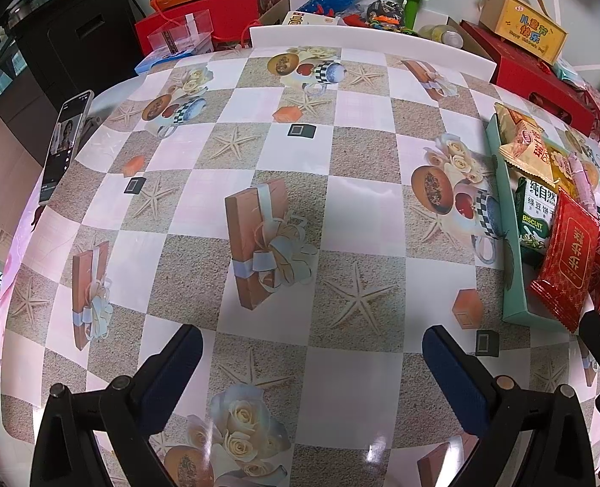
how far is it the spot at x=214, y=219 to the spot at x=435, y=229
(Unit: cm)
17.3
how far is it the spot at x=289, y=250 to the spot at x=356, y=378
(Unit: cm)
9.7
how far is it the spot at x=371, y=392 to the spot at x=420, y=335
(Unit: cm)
5.0
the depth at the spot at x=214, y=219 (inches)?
7.8
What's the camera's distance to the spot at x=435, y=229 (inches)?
7.3
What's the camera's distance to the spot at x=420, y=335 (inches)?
6.0
